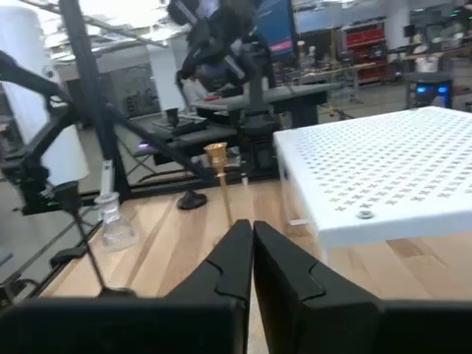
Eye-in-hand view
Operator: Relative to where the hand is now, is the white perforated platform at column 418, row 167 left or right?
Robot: right
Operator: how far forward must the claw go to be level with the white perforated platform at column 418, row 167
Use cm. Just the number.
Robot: 14.6
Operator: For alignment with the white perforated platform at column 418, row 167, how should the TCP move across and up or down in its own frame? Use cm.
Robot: 14.6 right, 2.5 down
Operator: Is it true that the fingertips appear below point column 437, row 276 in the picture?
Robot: no
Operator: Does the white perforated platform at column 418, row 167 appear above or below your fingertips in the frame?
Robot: above
